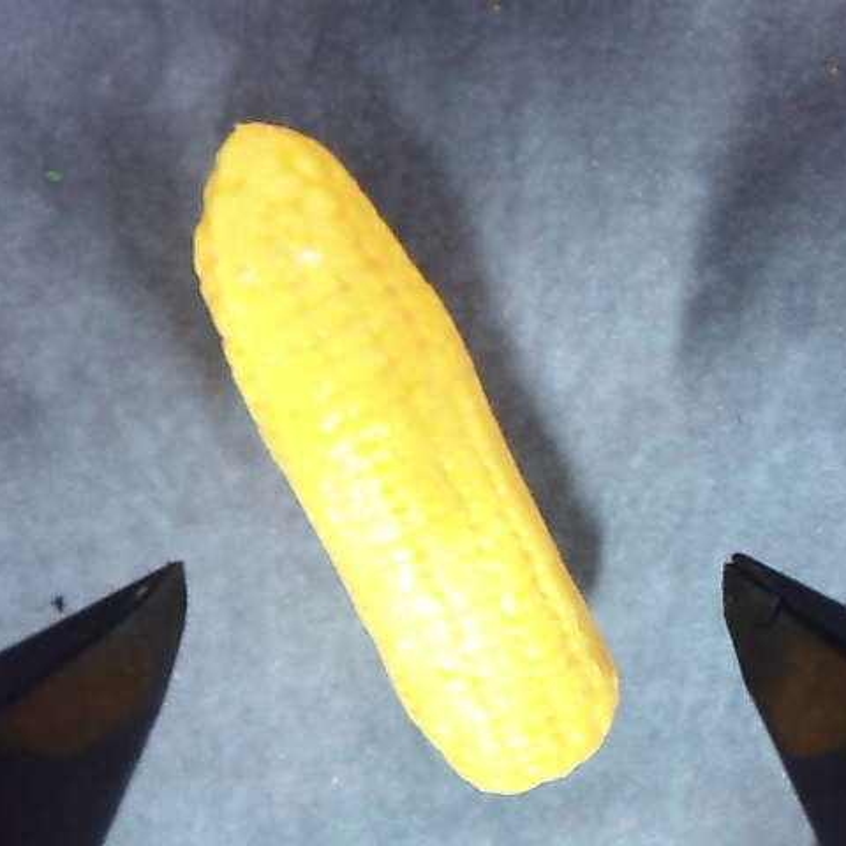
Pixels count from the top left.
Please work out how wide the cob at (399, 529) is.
Approx. 4 cm
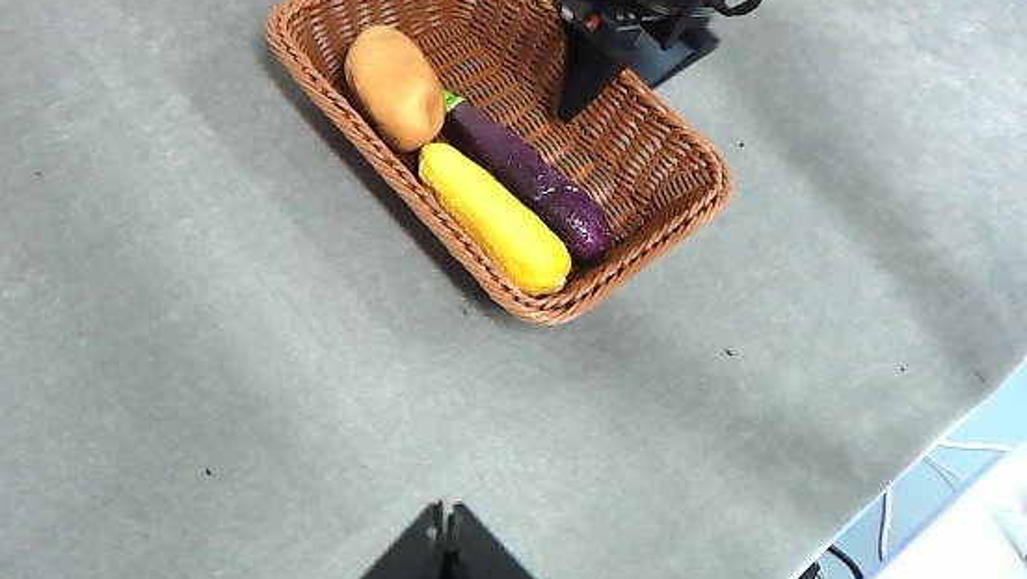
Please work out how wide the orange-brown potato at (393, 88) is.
Approx. 6 cm
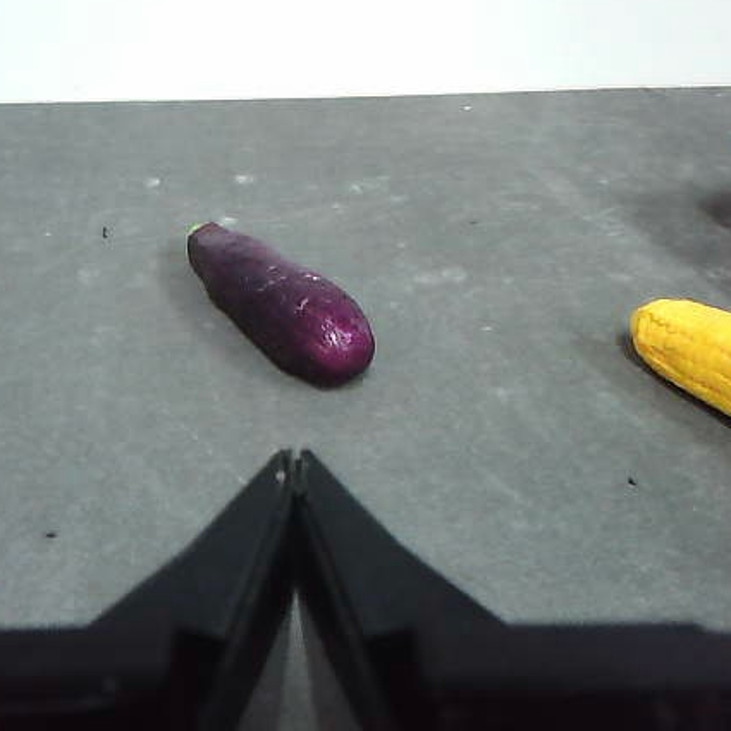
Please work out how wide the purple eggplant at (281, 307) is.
Approx. 4 cm
